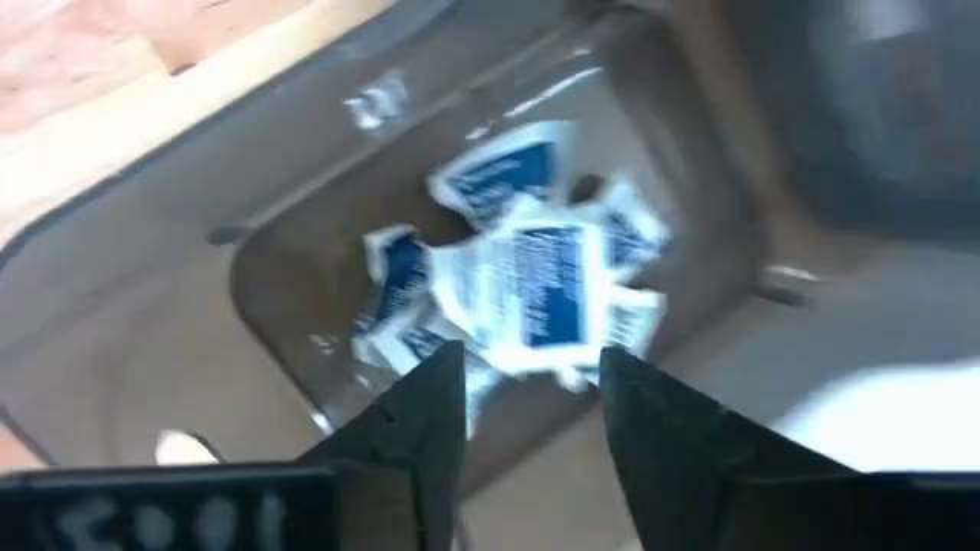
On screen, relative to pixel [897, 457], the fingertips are higher.
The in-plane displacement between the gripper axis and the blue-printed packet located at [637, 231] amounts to 4.3 centimeters right and 1.0 centimeters up.
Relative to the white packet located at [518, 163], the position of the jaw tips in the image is lower.
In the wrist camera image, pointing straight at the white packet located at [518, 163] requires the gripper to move up.
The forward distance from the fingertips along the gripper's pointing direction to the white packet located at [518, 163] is 7.1 centimeters.
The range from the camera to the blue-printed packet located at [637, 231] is 18.3 centimeters.
